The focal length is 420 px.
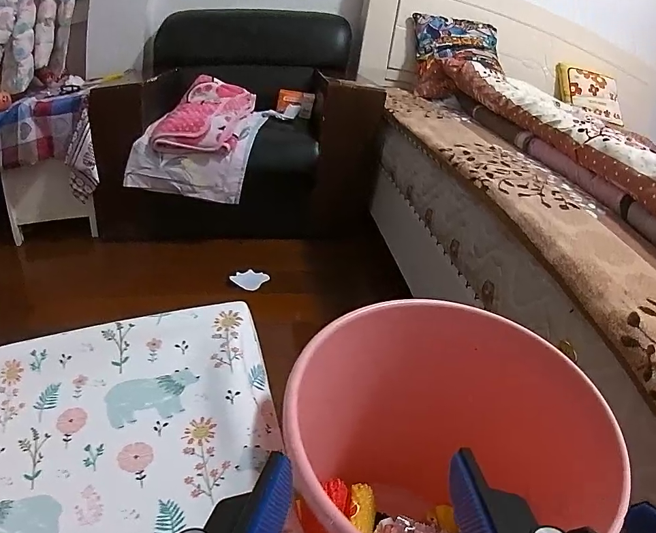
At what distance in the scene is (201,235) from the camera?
1352 millimetres

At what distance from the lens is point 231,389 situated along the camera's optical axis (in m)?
0.255

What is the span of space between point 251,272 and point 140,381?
39.06 inches

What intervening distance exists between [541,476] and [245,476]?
0.762 ft

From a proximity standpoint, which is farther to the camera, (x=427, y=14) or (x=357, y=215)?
(x=427, y=14)

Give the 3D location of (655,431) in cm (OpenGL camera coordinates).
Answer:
(34.9, -15.9, -32.1)

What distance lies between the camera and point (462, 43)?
1.536 metres

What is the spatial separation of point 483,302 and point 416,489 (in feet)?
1.411

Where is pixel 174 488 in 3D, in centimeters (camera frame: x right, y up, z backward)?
(-8.9, -11.8, -19.9)

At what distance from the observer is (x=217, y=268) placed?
1251 millimetres

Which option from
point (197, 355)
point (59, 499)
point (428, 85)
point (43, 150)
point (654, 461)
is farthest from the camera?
point (428, 85)

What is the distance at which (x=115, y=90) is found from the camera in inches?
42.22

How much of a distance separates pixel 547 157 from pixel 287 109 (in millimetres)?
891

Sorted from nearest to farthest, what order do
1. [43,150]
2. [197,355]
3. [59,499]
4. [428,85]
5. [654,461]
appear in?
[59,499], [197,355], [654,461], [43,150], [428,85]

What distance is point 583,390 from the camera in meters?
0.255

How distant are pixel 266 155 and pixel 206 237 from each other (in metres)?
0.343

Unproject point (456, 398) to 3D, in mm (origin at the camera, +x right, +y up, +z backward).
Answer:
(107, -109, -328)

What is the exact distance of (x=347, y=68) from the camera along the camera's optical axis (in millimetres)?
1691

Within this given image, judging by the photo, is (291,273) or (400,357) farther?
(291,273)

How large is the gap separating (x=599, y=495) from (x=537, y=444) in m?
0.086

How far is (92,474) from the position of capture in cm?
19.8

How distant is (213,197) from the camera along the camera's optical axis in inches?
48.62

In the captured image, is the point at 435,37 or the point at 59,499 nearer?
the point at 59,499
